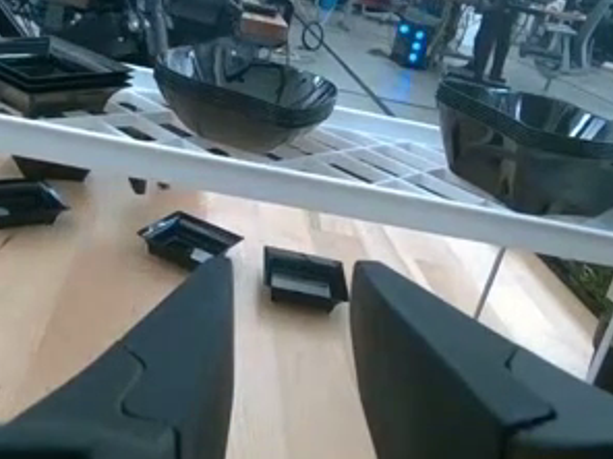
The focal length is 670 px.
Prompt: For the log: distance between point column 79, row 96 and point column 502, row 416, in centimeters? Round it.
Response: Close to 26 centimeters.

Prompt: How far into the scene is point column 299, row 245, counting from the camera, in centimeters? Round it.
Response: Its depth is about 57 centimeters.

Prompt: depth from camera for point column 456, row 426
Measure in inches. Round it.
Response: Depth: 3 inches.

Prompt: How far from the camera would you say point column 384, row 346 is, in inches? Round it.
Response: Looks like 4 inches.

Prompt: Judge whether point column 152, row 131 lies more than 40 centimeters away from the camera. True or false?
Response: false

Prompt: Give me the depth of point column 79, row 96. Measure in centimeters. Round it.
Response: Looks like 28 centimeters.

